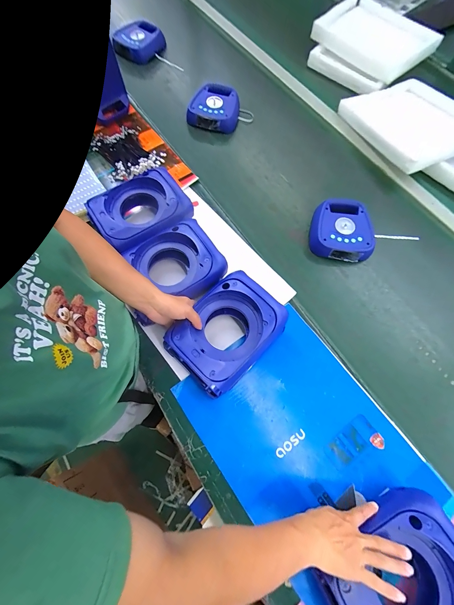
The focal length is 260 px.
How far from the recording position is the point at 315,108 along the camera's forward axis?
0.824m

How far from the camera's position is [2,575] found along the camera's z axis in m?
0.150

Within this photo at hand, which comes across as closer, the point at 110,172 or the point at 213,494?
the point at 213,494

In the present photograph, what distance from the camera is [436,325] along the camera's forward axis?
0.605 m

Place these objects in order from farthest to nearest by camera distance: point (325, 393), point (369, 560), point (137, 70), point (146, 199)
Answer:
point (137, 70)
point (146, 199)
point (325, 393)
point (369, 560)

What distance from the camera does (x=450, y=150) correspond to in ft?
2.398

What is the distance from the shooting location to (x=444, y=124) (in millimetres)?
732

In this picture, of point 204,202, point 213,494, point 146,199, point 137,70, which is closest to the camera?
point 213,494

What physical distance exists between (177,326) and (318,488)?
42.2 cm

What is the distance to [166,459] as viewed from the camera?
1120 mm

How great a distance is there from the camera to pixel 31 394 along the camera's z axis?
0.215m

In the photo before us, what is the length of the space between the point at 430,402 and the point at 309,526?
0.401 meters

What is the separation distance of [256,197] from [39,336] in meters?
0.659

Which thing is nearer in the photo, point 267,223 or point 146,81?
point 267,223

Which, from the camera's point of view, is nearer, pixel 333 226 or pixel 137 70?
pixel 333 226

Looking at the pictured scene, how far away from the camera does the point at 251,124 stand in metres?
0.797

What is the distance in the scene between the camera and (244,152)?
772 millimetres

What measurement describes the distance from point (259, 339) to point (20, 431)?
15.45 inches

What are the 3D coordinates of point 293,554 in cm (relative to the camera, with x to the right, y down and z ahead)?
(8.1, 30.7, 31.1)

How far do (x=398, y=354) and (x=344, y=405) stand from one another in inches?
7.51

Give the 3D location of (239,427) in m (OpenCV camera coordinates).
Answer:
(0.027, 0.267, 0.542)

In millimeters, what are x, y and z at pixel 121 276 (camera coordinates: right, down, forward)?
(-180, -45, 435)

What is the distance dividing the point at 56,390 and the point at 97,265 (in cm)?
23.1
